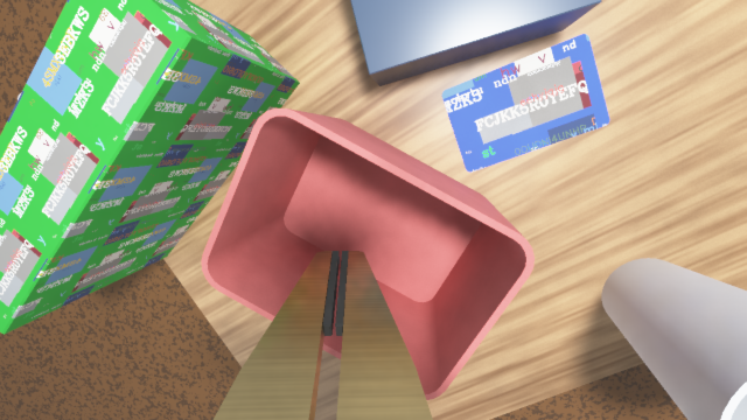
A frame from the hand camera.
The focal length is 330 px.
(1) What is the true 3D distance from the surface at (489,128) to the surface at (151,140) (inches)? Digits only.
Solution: 7
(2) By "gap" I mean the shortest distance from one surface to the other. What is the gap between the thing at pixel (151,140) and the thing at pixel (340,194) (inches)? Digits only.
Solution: 1
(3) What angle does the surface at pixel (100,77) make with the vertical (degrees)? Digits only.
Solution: 90
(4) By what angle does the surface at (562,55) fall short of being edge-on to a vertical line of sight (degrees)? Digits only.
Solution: 90
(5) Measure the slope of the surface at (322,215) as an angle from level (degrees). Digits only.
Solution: 0
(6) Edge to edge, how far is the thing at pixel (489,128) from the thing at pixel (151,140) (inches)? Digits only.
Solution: 4
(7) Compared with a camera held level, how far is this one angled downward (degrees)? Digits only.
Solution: 75
